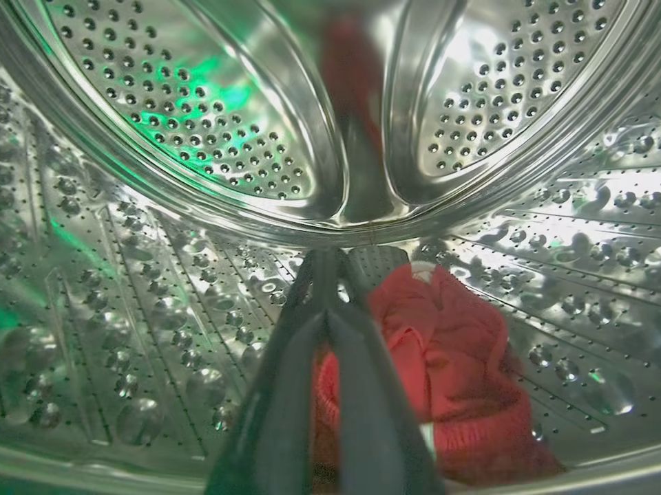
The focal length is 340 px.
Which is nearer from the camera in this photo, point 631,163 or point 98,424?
point 98,424

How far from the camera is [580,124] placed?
0.295m

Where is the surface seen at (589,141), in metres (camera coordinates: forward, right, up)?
(0.289, 0.230, 0.094)

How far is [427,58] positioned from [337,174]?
5.27 inches

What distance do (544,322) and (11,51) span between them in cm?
42.1

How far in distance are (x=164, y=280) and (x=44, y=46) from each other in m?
0.195

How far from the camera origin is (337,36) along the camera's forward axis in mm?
266

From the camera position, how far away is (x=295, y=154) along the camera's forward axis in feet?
1.080

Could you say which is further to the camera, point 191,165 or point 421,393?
point 191,165

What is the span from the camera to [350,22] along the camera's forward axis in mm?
260

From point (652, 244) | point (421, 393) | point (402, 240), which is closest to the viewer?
point (421, 393)

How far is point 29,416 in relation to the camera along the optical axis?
0.169 m

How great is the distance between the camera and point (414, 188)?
37.0cm

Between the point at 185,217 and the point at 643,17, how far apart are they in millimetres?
413

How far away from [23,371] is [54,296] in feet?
0.156

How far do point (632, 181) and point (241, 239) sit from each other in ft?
1.081

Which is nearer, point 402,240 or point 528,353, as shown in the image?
point 528,353

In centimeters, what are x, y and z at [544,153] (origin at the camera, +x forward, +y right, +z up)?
(31.6, 20.4, 9.0)

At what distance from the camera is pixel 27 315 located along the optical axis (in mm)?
192

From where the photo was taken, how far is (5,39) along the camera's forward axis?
0.217 meters

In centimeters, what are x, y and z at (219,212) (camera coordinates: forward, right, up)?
(33.2, -10.9, 3.5)

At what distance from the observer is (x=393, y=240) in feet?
1.203

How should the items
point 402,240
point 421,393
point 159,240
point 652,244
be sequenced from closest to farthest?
1. point 421,393
2. point 652,244
3. point 159,240
4. point 402,240
